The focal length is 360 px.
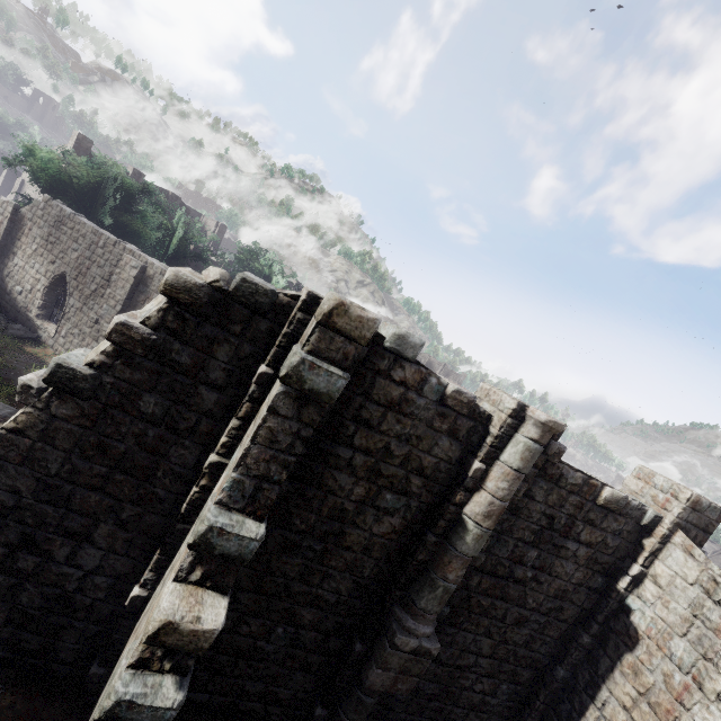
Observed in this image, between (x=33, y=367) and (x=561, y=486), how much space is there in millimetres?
19835

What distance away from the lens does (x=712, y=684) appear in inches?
255

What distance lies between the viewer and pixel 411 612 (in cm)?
687

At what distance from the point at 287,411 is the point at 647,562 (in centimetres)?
886

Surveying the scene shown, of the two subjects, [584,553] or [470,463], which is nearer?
[470,463]

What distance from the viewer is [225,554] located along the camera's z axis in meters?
4.74

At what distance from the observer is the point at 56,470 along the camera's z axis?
564cm

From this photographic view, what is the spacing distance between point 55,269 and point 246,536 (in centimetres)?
2131

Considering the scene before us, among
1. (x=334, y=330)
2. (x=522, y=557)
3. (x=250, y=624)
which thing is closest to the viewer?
(x=334, y=330)

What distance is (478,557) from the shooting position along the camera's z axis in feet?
23.4

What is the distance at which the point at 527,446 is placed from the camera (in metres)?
6.57

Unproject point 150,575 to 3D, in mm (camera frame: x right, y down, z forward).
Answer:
(-3492, 3567, 5992)

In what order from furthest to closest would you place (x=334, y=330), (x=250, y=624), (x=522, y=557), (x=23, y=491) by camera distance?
(x=522, y=557), (x=250, y=624), (x=23, y=491), (x=334, y=330)

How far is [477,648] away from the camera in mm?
8086

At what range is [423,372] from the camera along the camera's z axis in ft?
21.2

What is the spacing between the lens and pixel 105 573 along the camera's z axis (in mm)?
6145

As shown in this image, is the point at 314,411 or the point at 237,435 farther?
the point at 237,435

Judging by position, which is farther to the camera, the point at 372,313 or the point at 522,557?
the point at 522,557

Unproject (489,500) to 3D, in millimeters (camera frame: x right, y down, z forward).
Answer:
(2382, 2590, 6656)

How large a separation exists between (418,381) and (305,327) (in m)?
2.27

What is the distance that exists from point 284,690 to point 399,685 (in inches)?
95.5

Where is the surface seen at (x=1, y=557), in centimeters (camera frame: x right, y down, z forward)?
(-573, 314, 576)

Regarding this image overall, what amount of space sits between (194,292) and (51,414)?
286 centimetres
